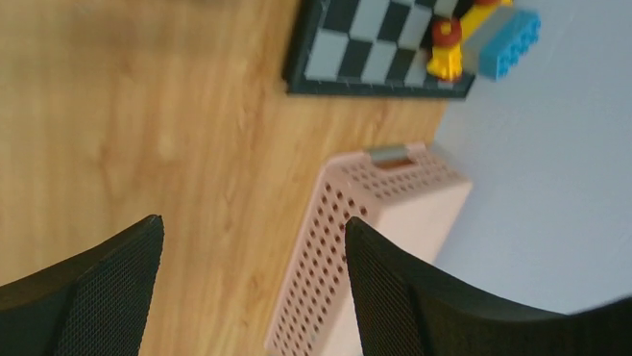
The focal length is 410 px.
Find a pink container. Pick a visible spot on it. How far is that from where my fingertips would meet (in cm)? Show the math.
Where the fingertips would meet: pixel (252, 227), depth ~ 14.9 cm
Pink container: pixel (393, 187), depth ~ 43.0 cm
Forward = object depth - fingertip depth = 43.0 - 14.9 = 28.1 cm
Right of the fingertips ~ 13.5 cm
Down from the fingertips ~ -0.5 cm
Total distance = sqrt(forward**2 + right**2 + down**2) = sqrt(28.1**2 + 13.5**2 + (-0.5)**2) = 31.2 cm
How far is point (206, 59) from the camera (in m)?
0.28
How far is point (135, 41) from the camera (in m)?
0.24
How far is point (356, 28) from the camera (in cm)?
33.0
